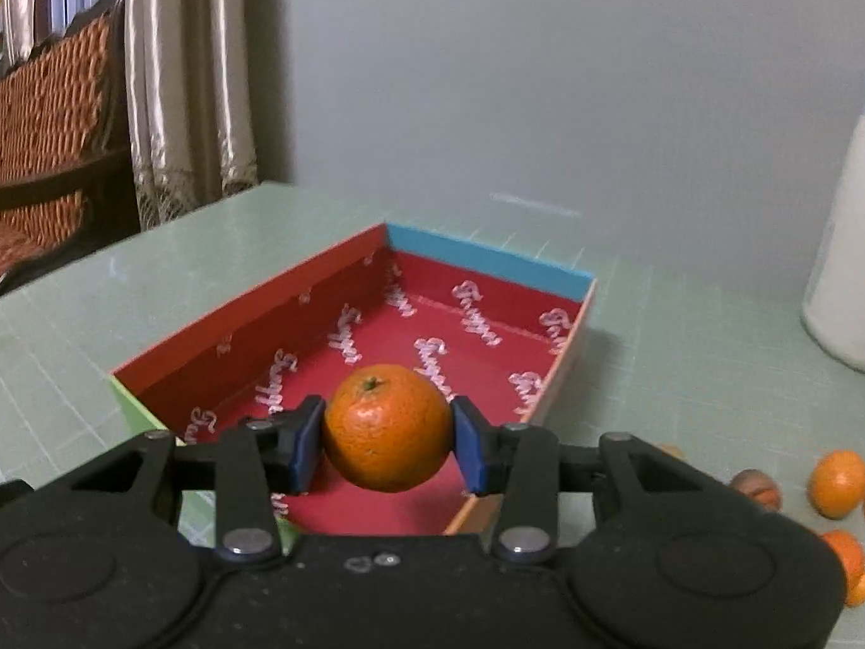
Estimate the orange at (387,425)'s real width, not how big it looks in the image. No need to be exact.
About 35 mm.

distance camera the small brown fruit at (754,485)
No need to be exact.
About 160 mm.

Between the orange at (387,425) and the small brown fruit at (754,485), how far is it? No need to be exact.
About 191 mm.

